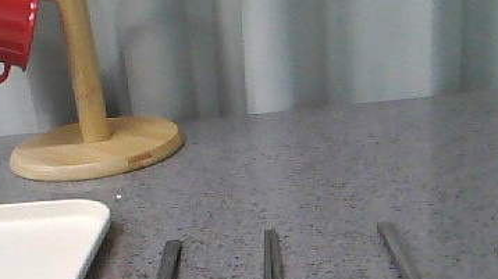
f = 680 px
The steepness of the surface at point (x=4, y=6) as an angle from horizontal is 74 deg.
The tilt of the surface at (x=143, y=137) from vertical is 89 deg.
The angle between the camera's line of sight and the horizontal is 17 deg.
